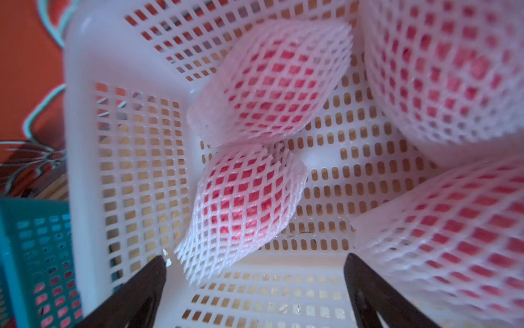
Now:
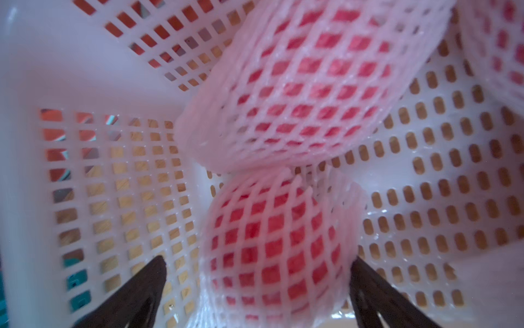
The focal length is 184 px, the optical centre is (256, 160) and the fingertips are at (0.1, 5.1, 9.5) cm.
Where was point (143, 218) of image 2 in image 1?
[151, 167]
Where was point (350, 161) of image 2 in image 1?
[301, 146]
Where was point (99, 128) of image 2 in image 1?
[128, 100]
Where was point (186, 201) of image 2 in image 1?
[182, 162]
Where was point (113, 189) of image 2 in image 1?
[134, 143]
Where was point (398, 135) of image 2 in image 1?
[333, 131]
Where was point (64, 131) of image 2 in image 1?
[107, 98]
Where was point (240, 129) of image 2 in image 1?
[230, 116]
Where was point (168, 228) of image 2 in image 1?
[168, 178]
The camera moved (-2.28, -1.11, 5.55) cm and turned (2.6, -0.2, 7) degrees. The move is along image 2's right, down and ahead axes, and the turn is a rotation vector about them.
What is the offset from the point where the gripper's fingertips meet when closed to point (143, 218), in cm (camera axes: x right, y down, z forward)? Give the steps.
Same point in image 1: (151, 167)
Lens distortion: small, but non-square pixels can throw off triangulation
Estimated depth ≈ 13.0 cm
Right of the camera ≈ -8.0 cm
Down from the camera ≈ 3.9 cm
From the fingertips = (right, down, depth) - fingertips = (-8.0, 3.9, 13.0) - (0.1, 5.1, 9.5) = (-8.1, -1.2, 3.5) cm
Would the fingertips close on that exact spot? no
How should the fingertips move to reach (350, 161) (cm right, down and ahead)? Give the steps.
Same point in image 1: (301, 146)
Lens distortion: small
Without the rotation = (301, 146) rotated by (-2.6, 0.2, -7) degrees = (300, 149)
Disparity in x = 300 - 350 = -50 px
Pixels from centre = 300 - 256 = 44 px
Depth = (focal length * move right - pixels from centre * move ahead) / disparity = (184 * (-2.28) - 44 * 5.55) / (-50) = (-419.52 - 244.2) / (-50) = -663.72 / (-50) = 13.3 cm
Right of the camera = (x - centre x) * depth / focal length = (350 - 256) * 13.3 / 184 = 6.8 cm
Down from the camera = (y - centre y) * depth / focal length = (161 - 160) * 13.3 / 184 = 0.1 cm
From the fingertips = (right, down, depth) - fingertips = (6.8, 0.1, 13.3) - (0.1, 5.1, 9.5) = (6.7, -5.0, 3.8) cm
Would the fingertips close on that exact spot? no
